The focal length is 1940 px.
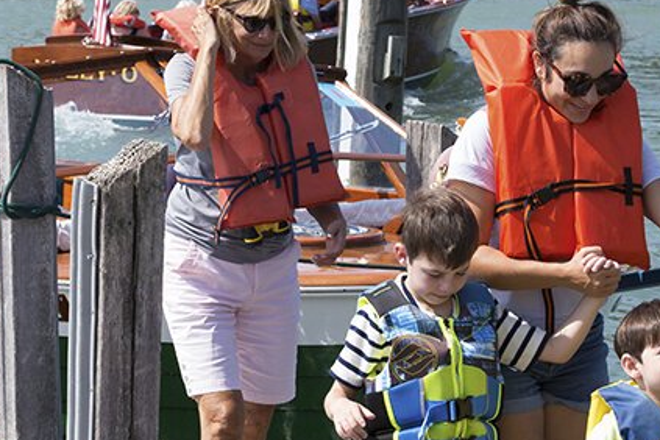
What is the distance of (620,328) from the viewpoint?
458cm

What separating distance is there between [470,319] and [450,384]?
0.59 ft

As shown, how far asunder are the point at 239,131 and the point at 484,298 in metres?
1.05

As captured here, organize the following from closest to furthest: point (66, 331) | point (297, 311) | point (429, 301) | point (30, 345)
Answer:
point (429, 301), point (297, 311), point (30, 345), point (66, 331)

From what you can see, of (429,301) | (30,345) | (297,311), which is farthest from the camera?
(30,345)

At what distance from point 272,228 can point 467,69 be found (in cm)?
2189

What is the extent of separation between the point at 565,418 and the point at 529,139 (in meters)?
0.72

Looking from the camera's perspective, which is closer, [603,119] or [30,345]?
[603,119]

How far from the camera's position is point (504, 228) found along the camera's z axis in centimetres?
486

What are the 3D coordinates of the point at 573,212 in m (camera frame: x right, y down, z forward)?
(0.61, -0.02, 4.88)

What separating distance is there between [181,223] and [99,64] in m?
3.94

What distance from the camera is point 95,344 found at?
529 cm

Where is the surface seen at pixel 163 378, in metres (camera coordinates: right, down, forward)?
(-0.73, 0.69, 8.44)

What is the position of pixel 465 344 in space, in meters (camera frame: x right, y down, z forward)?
(0.33, 0.30, 4.72)

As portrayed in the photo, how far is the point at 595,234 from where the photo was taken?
16.0 feet

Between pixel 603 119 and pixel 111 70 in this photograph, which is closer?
pixel 603 119

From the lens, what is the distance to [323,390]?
27.3ft

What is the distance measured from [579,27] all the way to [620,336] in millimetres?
784

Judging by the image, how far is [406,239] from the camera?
4.68 metres

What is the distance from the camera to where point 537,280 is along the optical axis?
15.6 feet

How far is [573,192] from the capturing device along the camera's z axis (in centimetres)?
488

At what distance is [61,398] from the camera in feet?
26.3
